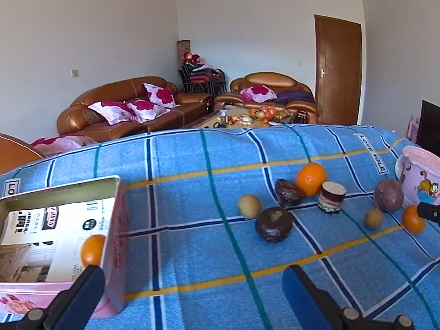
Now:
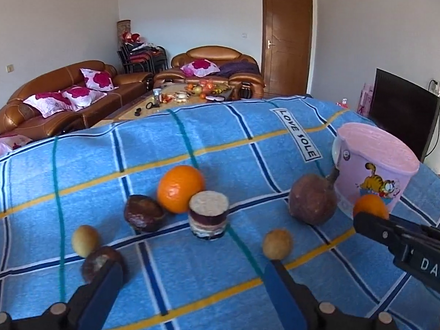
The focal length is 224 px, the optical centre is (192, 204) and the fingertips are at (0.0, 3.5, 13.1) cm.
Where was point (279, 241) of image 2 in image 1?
[375, 216]
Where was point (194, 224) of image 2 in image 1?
[325, 201]
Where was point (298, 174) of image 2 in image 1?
[375, 181]
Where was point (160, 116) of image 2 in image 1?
[283, 128]
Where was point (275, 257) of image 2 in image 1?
[373, 226]
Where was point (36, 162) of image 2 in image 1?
[186, 144]
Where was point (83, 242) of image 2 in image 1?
[252, 205]
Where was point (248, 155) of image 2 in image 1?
[344, 165]
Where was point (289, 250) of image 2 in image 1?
[380, 223]
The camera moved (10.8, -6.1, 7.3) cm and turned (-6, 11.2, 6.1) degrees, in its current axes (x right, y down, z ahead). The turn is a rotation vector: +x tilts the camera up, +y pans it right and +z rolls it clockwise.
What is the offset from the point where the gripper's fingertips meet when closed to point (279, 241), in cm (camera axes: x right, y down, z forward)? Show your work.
Same point in image 1: (375, 216)
Lens distortion: too large to triangulate
Estimated depth ≈ 16.6 cm
Right of the camera ≈ 6.9 cm
Down from the camera ≈ 2.9 cm
Offset = (right, down, depth) - fingertips = (6.9, 2.9, 16.6) - (0.0, 3.5, 13.1) = (6.9, -0.6, 3.5) cm
Would closing now pinch that exact spot? no
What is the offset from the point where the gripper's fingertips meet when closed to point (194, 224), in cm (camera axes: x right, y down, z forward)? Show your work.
Same point in image 1: (325, 201)
Lens distortion: too large to triangulate
Estimated depth ≈ 18.7 cm
Right of the camera = (x - centre x) · depth / focal length = (194 - 192) · 18.7 / 224 = 0.2 cm
Down from the camera = (y - centre y) · depth / focal length = (224 - 204) · 18.7 / 224 = 1.7 cm
Offset = (right, down, depth) - fingertips = (0.2, 1.7, 18.7) - (0.0, 3.5, 13.1) = (0.2, -1.8, 5.6) cm
Would closing now pinch that exact spot? no
